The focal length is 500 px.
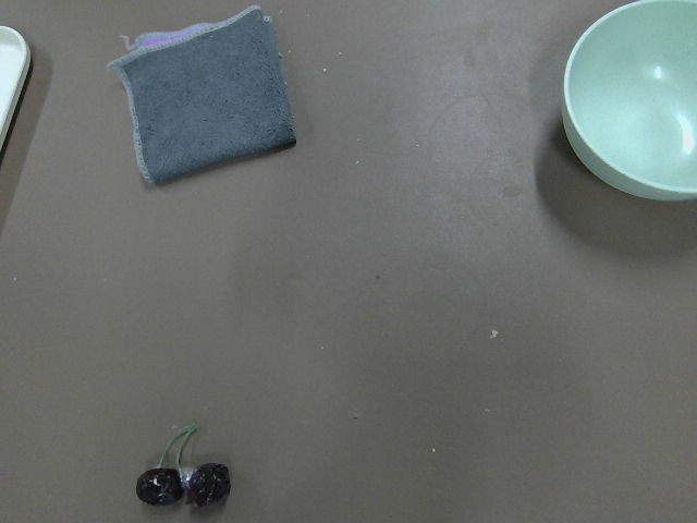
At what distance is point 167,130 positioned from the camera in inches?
15.39

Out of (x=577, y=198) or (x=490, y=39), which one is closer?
(x=577, y=198)

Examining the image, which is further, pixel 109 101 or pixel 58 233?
pixel 109 101

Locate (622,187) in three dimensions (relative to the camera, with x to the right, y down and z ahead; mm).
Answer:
(169, -45, 313)

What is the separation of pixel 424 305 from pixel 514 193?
0.337 ft

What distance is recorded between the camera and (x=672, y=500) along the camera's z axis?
0.296 metres

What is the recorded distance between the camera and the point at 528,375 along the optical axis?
1.061 ft

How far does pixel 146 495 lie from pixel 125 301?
0.443 feet

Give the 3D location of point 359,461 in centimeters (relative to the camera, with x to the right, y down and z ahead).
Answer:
(0.6, 12.9, 32.3)

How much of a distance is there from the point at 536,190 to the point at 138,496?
33.2 centimetres

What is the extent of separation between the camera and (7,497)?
0.345m

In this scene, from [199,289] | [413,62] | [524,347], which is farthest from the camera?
[413,62]

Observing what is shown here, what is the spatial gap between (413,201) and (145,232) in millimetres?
204

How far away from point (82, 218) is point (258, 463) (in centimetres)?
23.2

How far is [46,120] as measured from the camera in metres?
0.421

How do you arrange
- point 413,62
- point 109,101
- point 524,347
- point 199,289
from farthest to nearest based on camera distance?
point 109,101, point 413,62, point 199,289, point 524,347

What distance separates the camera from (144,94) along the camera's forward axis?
15.93 inches

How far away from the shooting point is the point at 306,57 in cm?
40.6

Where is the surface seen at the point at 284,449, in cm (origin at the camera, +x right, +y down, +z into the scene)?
(-4.3, 12.4, 33.0)

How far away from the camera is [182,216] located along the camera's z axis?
1.256ft

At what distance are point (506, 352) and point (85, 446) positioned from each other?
0.964ft

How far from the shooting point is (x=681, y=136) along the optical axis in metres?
0.345

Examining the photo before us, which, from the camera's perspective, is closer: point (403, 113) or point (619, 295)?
point (619, 295)
